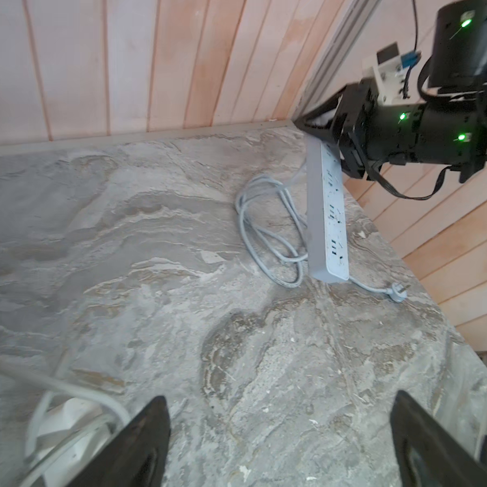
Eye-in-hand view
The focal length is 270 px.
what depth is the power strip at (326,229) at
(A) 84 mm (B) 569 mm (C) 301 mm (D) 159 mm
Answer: (C) 301 mm
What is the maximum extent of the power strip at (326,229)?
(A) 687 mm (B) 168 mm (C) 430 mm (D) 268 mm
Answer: (B) 168 mm
